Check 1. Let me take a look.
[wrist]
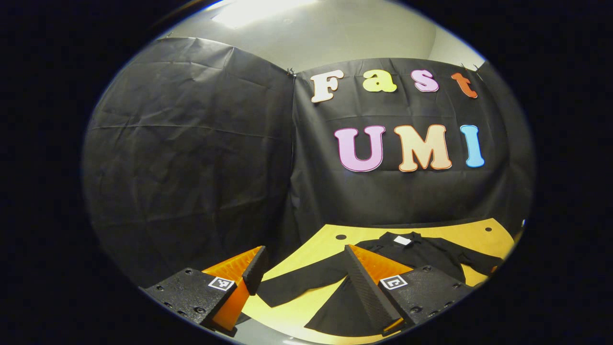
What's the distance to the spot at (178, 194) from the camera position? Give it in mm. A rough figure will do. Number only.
384
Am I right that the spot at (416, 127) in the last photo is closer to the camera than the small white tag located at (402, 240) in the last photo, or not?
no
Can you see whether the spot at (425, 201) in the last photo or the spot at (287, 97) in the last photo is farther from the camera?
spot at (287, 97) in the last photo
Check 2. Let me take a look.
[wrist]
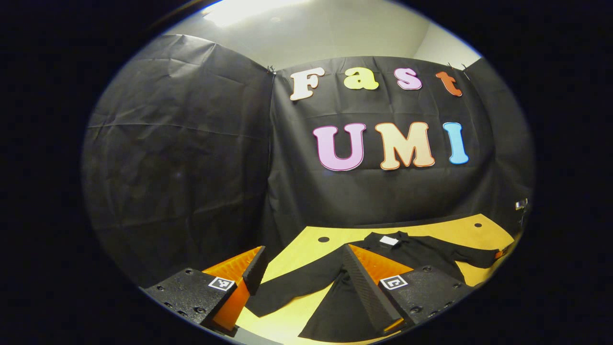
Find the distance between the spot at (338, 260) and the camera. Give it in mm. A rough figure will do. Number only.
427
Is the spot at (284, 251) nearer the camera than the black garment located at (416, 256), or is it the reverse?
black garment located at (416, 256)
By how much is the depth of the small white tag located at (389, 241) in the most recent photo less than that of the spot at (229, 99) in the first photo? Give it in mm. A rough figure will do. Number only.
97
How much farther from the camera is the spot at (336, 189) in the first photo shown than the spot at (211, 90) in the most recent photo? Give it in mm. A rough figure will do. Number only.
382
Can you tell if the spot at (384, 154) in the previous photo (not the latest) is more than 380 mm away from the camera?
yes
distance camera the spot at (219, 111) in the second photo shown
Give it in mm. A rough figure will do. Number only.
595
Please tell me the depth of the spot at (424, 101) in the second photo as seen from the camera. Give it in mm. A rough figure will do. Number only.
603
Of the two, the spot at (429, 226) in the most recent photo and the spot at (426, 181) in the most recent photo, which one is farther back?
spot at (426, 181) in the most recent photo
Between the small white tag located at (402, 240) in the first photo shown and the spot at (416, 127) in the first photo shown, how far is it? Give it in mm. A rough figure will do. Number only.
678
